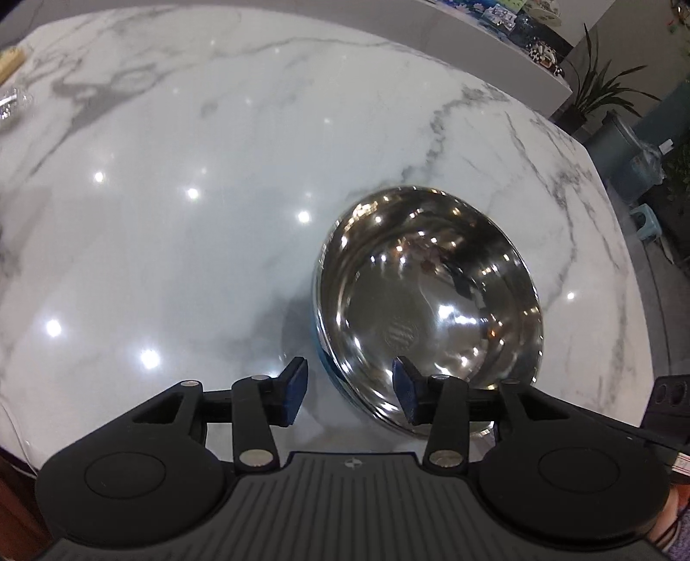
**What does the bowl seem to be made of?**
Shiny metal, likely stainless steel

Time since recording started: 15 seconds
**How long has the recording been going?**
The recording has been going for 15 seconds.

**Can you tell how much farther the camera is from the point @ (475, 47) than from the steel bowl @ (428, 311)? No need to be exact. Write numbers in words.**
Eighty-four centimetres

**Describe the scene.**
A shiny, empty bowl sits on a pale, grey-veined tabletop that reflects several bright lights. A black gripper reaches in from the bottom, with one finger overlapping the bowl. In the background at the top right there is a plant with long narrow leaves and some clutter.

